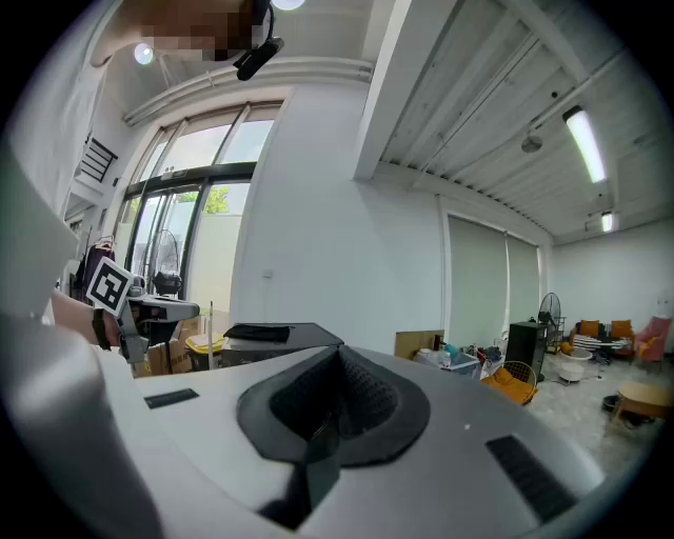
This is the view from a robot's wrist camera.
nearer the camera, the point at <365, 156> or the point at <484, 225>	point at <365, 156>
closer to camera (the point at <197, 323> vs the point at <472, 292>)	point at <197, 323>
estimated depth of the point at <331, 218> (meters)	1.7
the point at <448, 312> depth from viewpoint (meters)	1.7
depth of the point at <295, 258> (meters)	1.6
